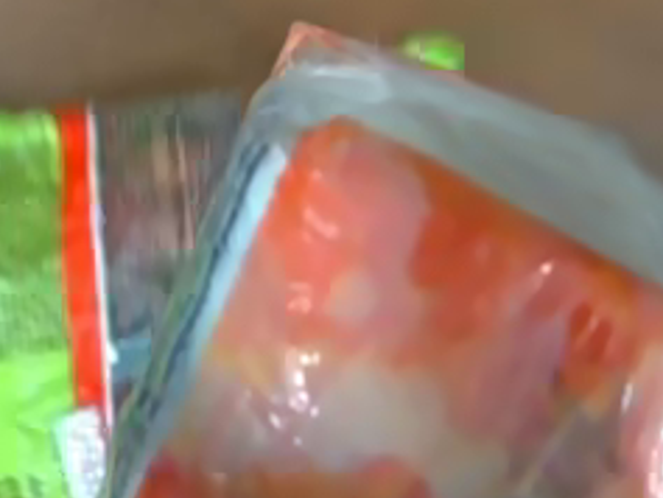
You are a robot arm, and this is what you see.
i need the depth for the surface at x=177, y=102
roughly 23.3cm

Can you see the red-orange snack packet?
yes

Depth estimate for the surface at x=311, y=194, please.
roughly 6.1cm

